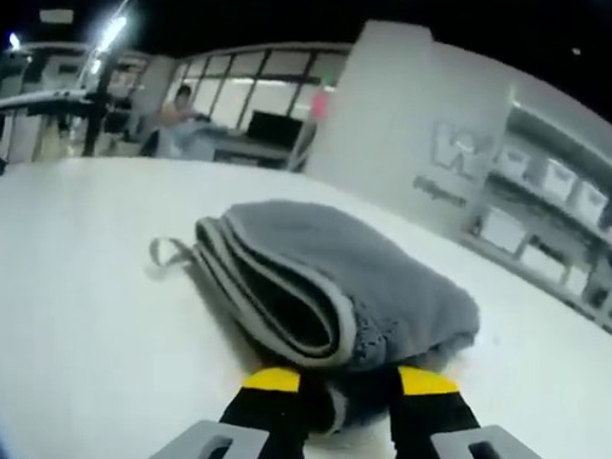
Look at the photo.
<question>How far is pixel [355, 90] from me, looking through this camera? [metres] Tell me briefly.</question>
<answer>2.4 m, roughly.</answer>
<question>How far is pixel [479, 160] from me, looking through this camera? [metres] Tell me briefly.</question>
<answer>2.0 m, roughly.</answer>
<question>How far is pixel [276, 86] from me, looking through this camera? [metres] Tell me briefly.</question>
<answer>3.7 m, roughly.</answer>
